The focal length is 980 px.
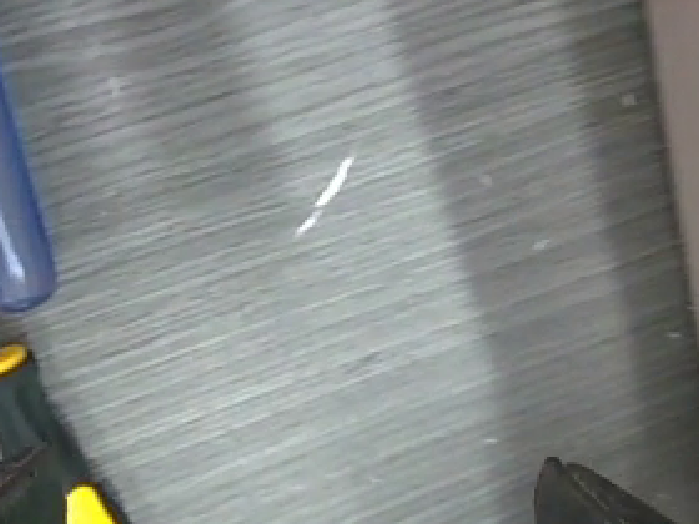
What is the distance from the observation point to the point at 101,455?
0.790ft

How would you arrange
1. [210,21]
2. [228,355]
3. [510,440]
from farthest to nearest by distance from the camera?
[510,440], [228,355], [210,21]

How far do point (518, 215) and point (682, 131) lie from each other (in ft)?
0.146

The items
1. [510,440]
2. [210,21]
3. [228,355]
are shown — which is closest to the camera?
[210,21]

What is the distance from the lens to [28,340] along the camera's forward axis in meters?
0.228

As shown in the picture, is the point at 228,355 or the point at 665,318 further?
the point at 665,318

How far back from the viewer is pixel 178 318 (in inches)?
9.39

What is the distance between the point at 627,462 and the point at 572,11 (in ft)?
0.431

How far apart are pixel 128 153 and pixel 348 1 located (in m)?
0.061

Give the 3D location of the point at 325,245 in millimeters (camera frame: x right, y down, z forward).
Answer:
(-6, -4, 245)

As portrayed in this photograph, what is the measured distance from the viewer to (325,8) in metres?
0.231

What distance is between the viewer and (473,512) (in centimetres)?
28.0

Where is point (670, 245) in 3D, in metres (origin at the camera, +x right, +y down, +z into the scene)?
(0.089, -0.004, 0.276)

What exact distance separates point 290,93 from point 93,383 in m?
0.084

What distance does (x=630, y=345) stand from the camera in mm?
281

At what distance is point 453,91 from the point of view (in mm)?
245

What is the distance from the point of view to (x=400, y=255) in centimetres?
25.2

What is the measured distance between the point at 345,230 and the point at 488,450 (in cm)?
7.9

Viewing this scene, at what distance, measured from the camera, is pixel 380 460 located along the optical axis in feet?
0.872

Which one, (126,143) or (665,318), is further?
(665,318)

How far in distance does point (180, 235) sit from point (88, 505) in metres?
0.067

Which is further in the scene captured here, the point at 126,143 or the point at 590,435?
the point at 590,435

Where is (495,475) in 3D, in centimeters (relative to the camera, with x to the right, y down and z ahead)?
(4.2, 6.1, 27.8)
